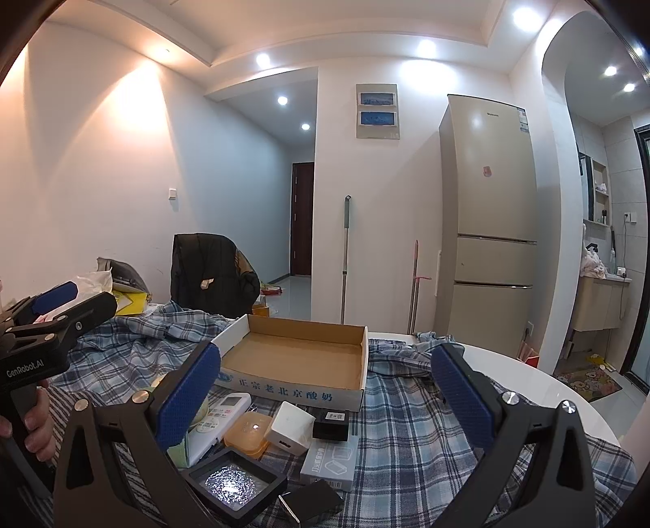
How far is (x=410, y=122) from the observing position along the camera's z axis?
5.015 feet

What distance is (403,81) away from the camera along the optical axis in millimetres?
1467

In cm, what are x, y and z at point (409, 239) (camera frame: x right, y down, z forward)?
(59.9, -22.6, 166.6)

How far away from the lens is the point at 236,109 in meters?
2.52

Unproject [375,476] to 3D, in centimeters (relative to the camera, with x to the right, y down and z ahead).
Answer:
(4.9, 19.5, 17.4)

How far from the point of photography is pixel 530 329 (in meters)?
1.21

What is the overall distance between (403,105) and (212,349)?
2.02 metres

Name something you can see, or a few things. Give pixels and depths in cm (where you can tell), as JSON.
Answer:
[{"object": "small black box", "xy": [331, 423], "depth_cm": 20.5}, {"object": "empty cardboard box", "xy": [297, 358], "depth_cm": 40.4}, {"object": "grey carton", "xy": [329, 459], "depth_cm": 18.2}, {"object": "black framed display case", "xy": [234, 483]}, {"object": "white remote control", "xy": [219, 418], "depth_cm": 22.4}, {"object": "orange plastic case", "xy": [246, 433], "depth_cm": 21.0}]

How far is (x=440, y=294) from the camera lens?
1.54 metres

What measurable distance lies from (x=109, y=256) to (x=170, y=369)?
64.09 inches

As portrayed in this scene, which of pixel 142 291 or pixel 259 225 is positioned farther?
pixel 259 225

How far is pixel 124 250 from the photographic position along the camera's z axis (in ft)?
4.66

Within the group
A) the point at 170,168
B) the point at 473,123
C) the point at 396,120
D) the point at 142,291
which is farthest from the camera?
the point at 170,168

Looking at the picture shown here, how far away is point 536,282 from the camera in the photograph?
114.1cm

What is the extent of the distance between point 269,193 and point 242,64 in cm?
222.9

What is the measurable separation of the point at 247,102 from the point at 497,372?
126.68 inches

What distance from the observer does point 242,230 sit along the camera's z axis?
10.202 ft

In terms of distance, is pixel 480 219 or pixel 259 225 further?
pixel 259 225
